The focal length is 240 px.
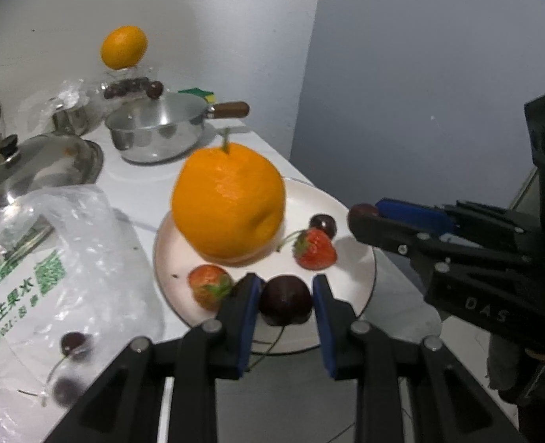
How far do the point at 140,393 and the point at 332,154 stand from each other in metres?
0.498

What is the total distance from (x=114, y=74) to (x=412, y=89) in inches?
20.34

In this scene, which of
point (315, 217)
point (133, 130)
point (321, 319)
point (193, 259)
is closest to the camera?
point (321, 319)

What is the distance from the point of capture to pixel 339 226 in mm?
231

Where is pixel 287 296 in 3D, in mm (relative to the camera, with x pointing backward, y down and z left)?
(-108, 35, -7)

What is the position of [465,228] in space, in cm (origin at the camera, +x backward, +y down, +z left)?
(-12.6, 0.5, -13.1)

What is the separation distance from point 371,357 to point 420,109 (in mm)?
358

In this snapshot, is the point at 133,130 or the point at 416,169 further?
the point at 416,169

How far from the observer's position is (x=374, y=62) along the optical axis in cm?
31.1

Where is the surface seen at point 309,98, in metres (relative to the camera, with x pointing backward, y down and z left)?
(-0.473, -0.269, -0.077)

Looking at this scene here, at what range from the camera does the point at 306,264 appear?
7.76 inches

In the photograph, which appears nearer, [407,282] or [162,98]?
[407,282]

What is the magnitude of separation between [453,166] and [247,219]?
30.5cm

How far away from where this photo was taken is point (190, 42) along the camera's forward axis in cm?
45.1

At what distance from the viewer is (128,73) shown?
0.332m

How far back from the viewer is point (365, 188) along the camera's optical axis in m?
0.434

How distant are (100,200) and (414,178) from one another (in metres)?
0.417

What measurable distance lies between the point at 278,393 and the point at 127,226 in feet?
0.708

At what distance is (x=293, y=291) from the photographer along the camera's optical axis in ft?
0.358

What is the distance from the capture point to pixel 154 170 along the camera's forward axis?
0.306 meters

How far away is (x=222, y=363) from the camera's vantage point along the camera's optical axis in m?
0.066

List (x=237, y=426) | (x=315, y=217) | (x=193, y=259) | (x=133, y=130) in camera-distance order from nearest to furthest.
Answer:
(x=237, y=426) < (x=193, y=259) < (x=315, y=217) < (x=133, y=130)
